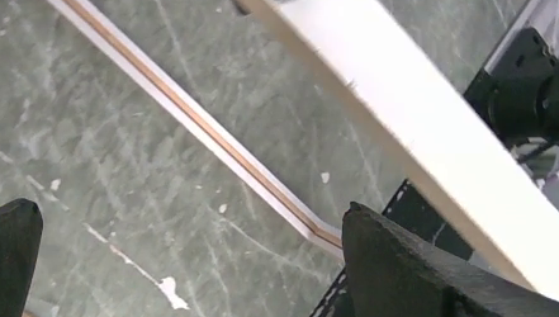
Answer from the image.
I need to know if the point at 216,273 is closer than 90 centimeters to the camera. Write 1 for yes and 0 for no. 1
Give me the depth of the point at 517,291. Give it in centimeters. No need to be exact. 10 centimeters.
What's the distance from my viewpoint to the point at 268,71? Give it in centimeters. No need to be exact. 50 centimeters.
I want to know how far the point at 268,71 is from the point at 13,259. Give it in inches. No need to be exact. 15 inches.
